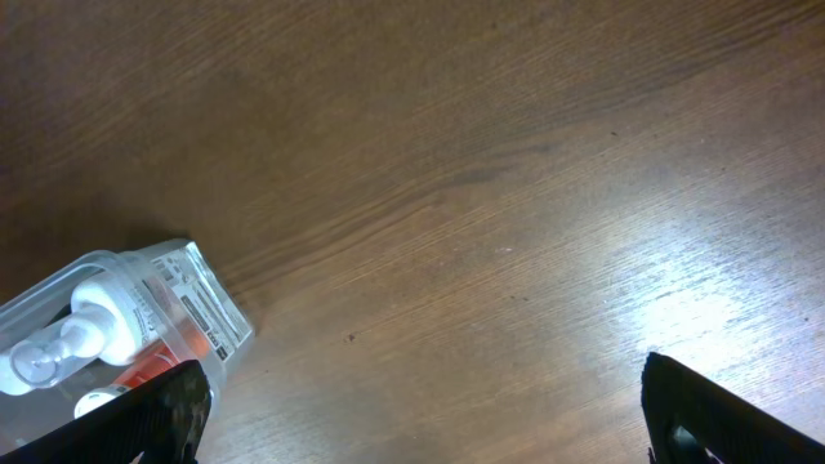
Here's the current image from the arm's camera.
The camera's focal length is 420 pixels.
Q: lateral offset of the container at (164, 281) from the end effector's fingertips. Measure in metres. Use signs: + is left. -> +0.172
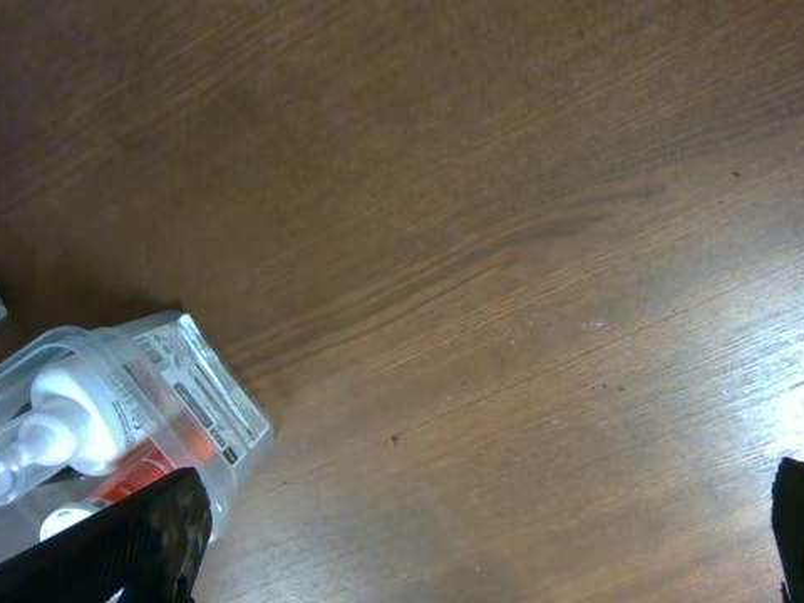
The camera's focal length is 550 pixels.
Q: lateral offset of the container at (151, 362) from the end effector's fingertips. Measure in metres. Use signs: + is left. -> +0.173
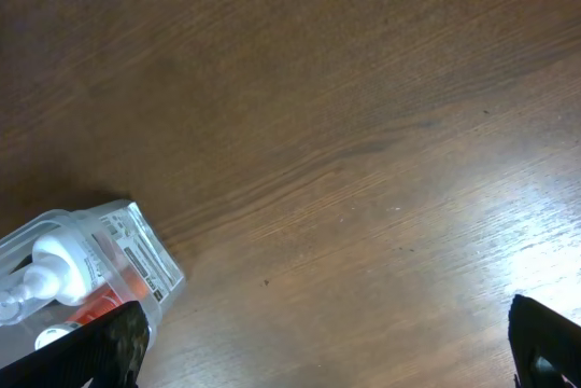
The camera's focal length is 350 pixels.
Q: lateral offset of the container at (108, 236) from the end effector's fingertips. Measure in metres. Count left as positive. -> +0.172
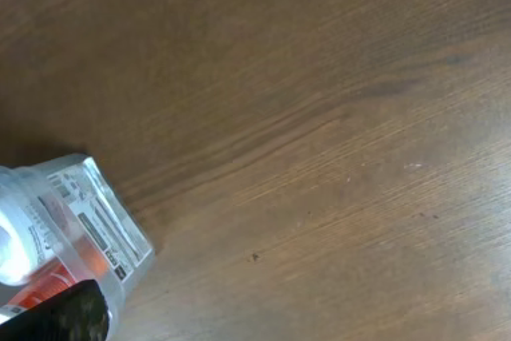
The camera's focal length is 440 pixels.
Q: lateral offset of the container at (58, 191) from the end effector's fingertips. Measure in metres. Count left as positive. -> +0.174
